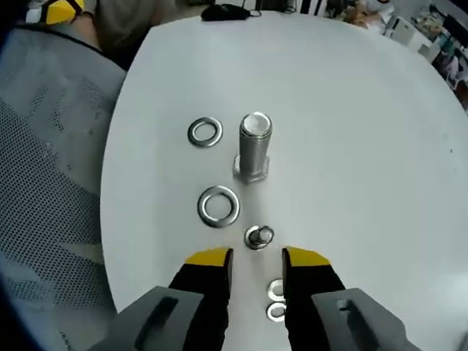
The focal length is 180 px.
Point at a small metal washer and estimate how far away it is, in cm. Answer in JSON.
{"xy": [205, 121], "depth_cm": 18.4}
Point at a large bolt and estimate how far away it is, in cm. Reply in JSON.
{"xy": [251, 164], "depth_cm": 13.5}
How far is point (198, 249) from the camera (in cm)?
13.6
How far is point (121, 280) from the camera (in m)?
0.12
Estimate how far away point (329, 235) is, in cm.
14.4
